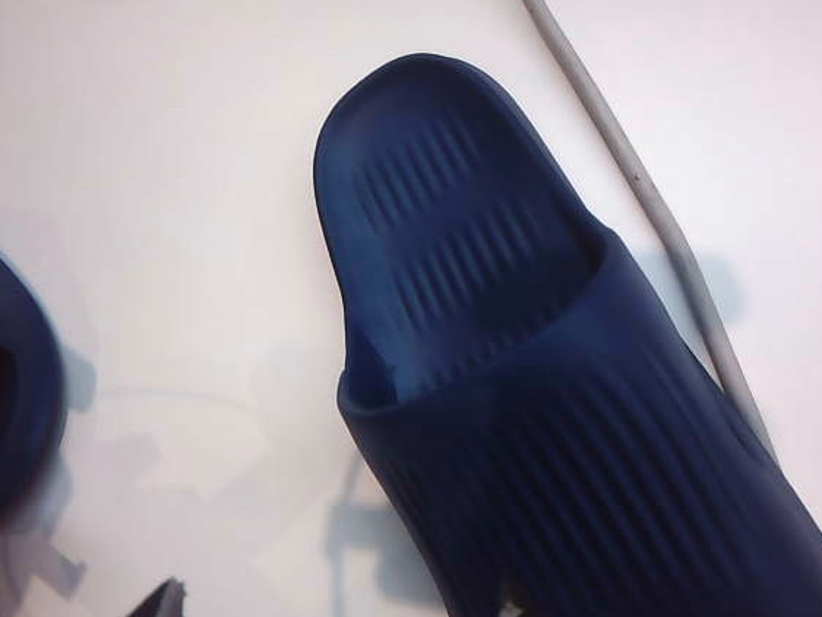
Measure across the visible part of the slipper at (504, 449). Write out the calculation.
Physical size ≈ 9.6 cm
Endpoints: (402, 516), (678, 337)
Size in the image = √((678 − 402)² + (516 − 337)²) = 329 px
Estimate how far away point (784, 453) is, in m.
0.214
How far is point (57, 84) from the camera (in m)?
0.403
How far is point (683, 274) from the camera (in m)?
0.236
